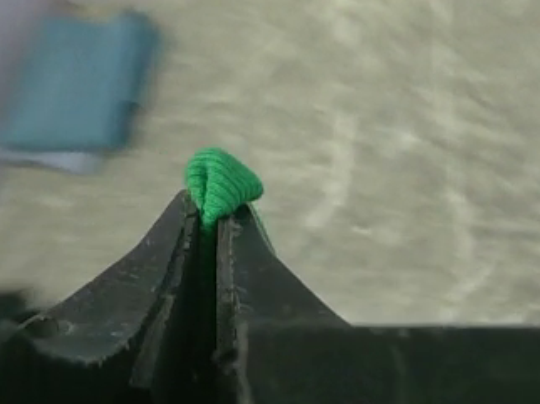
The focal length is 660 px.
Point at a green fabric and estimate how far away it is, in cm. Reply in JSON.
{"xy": [218, 181], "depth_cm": 13.1}
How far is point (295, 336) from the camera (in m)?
0.033
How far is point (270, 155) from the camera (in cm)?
68.9
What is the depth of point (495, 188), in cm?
56.7
